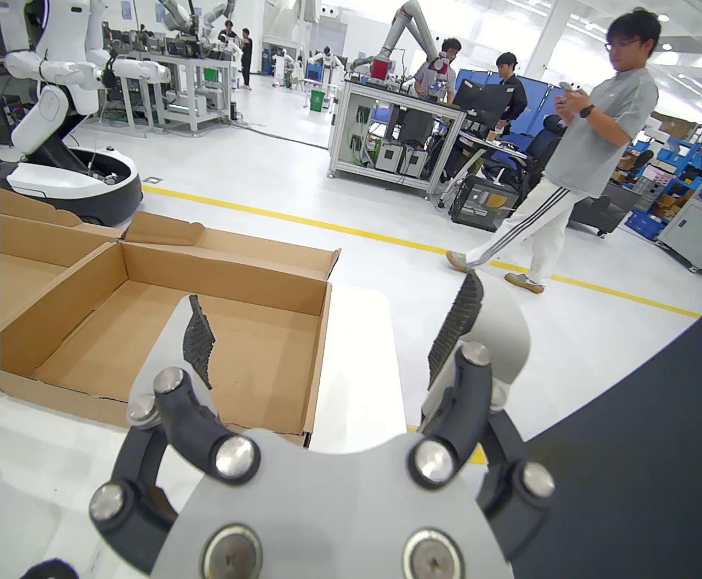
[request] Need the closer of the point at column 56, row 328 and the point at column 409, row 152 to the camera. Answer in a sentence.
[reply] The point at column 56, row 328 is closer.
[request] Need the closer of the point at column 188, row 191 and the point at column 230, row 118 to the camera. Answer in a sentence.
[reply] The point at column 188, row 191 is closer.
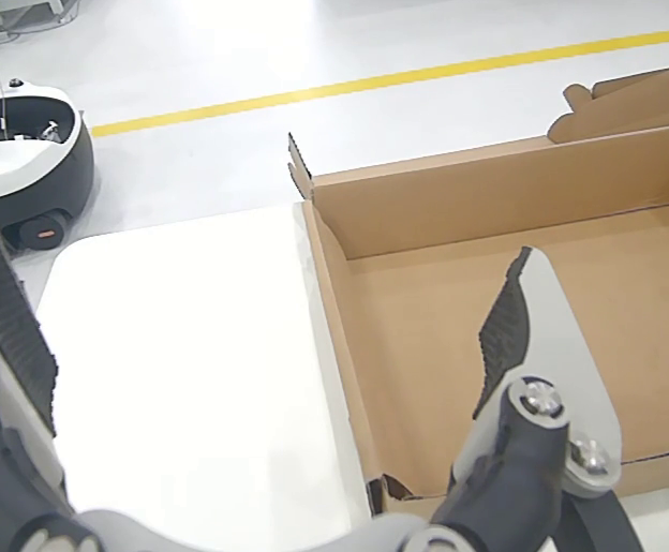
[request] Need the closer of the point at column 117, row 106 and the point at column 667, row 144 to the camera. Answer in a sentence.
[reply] The point at column 667, row 144 is closer.
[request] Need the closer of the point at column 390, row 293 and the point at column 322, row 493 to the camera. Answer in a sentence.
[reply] The point at column 322, row 493 is closer.
